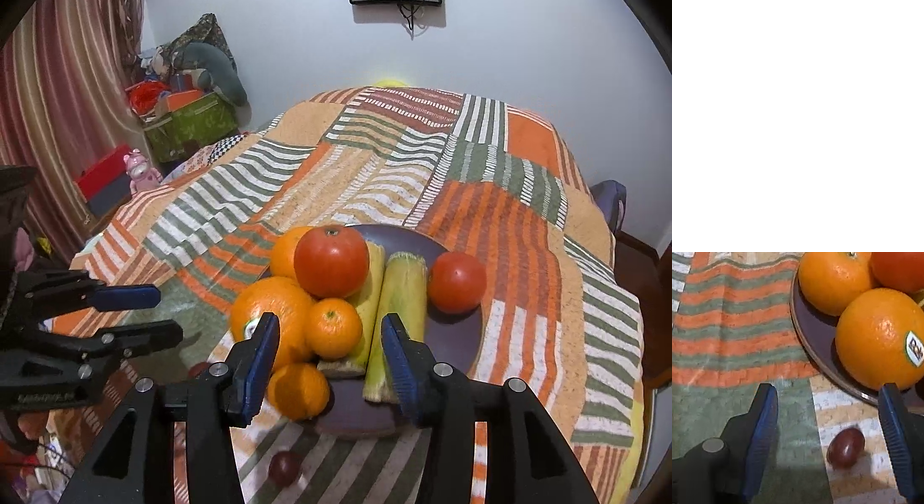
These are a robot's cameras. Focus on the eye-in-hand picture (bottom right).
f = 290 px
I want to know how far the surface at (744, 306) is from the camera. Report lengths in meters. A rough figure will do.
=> About 0.23 m from the camera.
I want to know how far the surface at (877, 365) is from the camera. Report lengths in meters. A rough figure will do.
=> About 0.16 m from the camera.
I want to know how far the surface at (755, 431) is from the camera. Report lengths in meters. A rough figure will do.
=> About 0.09 m from the camera.
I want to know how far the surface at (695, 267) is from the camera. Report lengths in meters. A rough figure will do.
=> About 0.24 m from the camera.
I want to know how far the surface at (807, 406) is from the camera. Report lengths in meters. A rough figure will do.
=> About 0.19 m from the camera.
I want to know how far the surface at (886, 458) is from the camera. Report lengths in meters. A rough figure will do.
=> About 0.18 m from the camera.
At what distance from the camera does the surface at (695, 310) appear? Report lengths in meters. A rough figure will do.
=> 0.22 m or so.
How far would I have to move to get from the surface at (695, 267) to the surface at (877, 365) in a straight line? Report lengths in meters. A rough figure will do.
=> Approximately 0.19 m.
